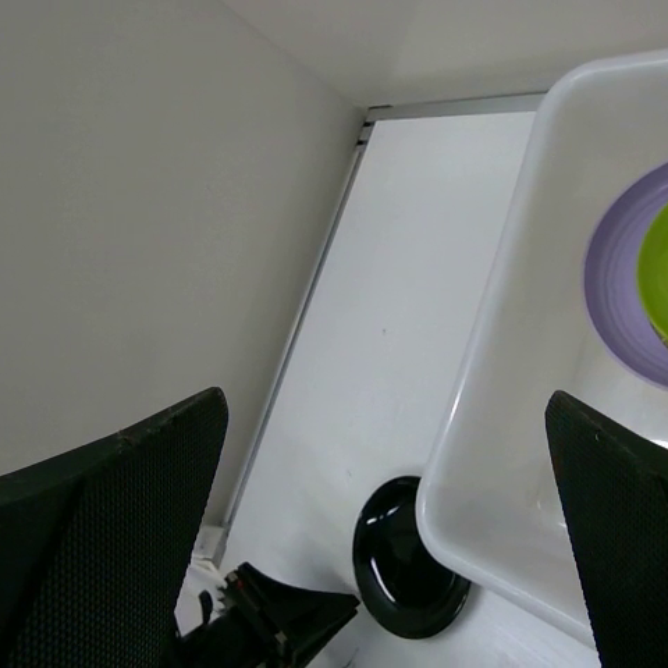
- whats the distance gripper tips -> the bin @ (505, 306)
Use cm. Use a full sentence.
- Distance from the claw tips to the bin is estimated at 28.4 centimetres.
